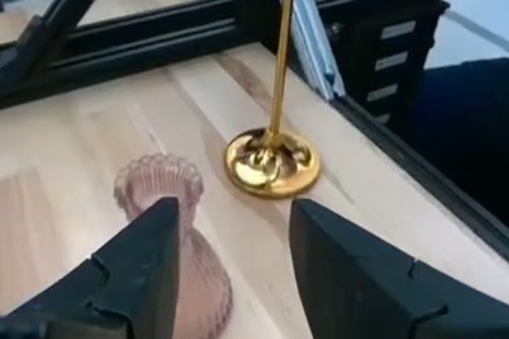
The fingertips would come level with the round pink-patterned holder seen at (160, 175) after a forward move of 0.099 m.
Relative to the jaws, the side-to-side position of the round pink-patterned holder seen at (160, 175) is 0.025 m left.
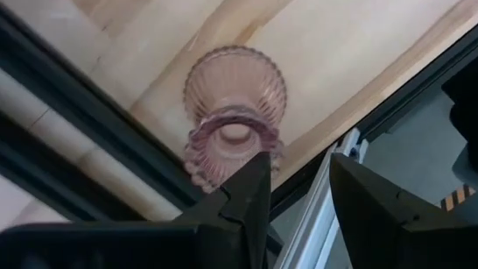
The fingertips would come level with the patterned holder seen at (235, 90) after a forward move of 0.099 m.
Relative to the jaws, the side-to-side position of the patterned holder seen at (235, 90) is 0.039 m left.
